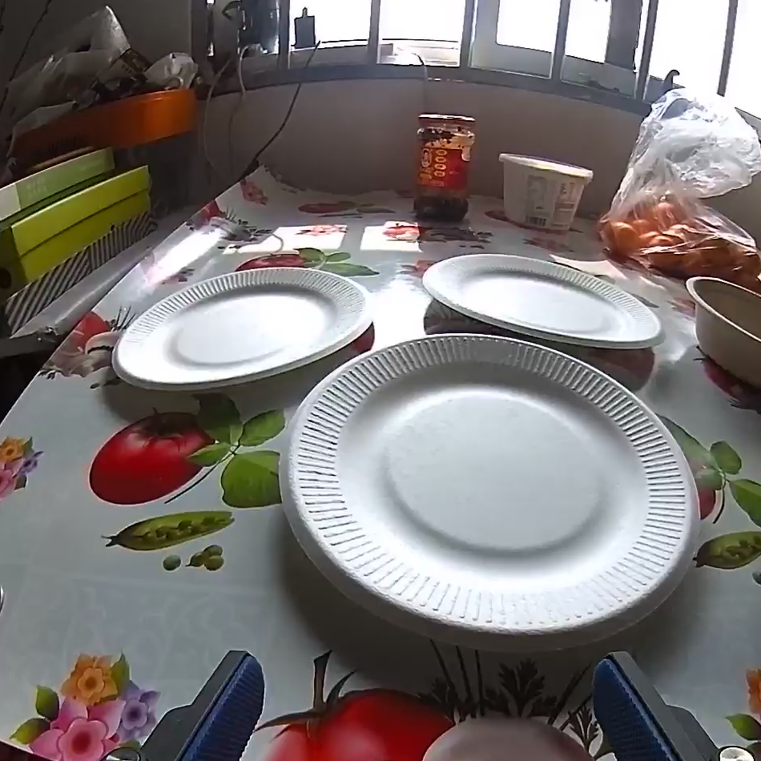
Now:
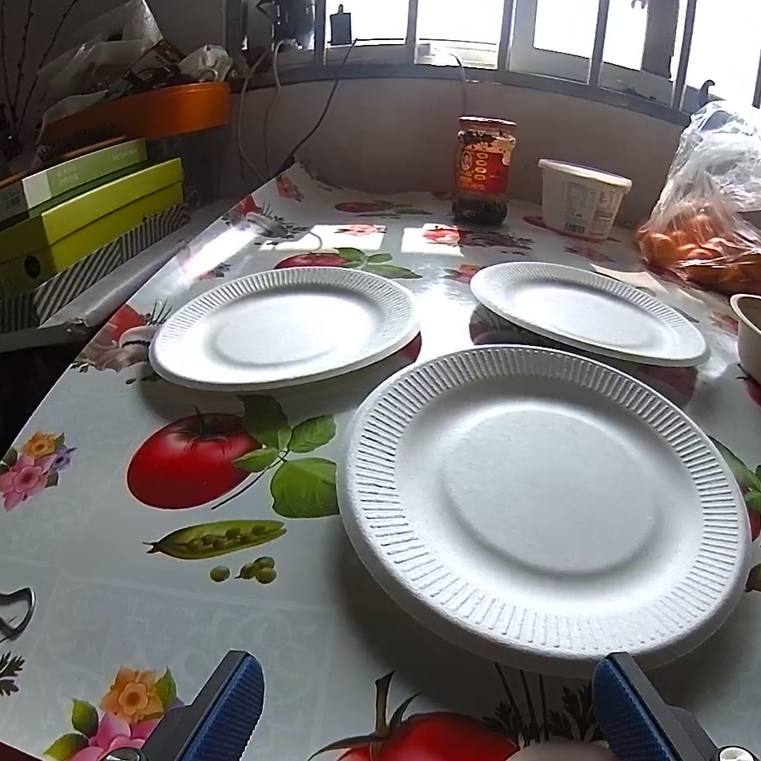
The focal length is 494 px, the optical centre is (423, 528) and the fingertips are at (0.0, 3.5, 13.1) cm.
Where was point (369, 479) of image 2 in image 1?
[310, 467]
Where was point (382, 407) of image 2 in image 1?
[326, 398]
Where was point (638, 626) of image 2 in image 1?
[576, 601]
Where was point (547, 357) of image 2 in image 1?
[492, 344]
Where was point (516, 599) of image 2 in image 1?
[452, 578]
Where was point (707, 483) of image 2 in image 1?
[654, 460]
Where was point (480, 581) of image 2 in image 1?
[416, 561]
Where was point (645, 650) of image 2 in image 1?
[581, 625]
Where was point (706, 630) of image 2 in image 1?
[648, 604]
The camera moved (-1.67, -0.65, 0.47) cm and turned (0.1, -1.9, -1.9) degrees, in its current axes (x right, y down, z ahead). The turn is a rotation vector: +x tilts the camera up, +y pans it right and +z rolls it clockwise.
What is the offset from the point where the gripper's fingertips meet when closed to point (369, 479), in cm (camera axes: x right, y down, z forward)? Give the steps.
Match in image 1: (310, 467)
Lens distortion: small
With the camera's turn undone = (310, 467) rotated by (-0.1, 1.9, 1.9) degrees = (329, 465)
Shift in x = 329 − 369 = -40 px
Pixels from centre = 329 − 423 = -94 px
Depth = (focal length × move right − pixels from centre × move ahead) / shift = (494 × (-1.67) − (-94) × 0.47) / (-40) = (-824.98 − (-44.18)) / (-40) = -780.8 / (-40) = 19.5 cm
Right of the camera = (x − centre x) × depth / focal length = (369 − 423) × 19.5 / 494 = -2.1 cm
Down from the camera = (y − centre y) × depth / focal length = (479 − 528) × 19.5 / 494 = -1.9 cm
Offset = (right, down, depth) − fingertips = (-2.1, -1.9, 19.5) − (0.0, 3.5, 13.1) = (-2.1, -5.4, 6.4) cm
If I closed now, would that point be between the fingertips? no
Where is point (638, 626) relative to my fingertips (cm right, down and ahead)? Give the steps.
Match in image 1: (576, 601)
Lens distortion: too large to triangulate
Depth by eye ≈ 15.3 cm
Right of the camera ≈ 7.3 cm
Down from the camera ≈ 3.3 cm
Offset = (right, down, depth) − fingertips = (7.3, 3.3, 15.3) − (0.0, 3.5, 13.1) = (7.3, -0.2, 2.2) cm
If I closed now, would that point be between the fingertips? no
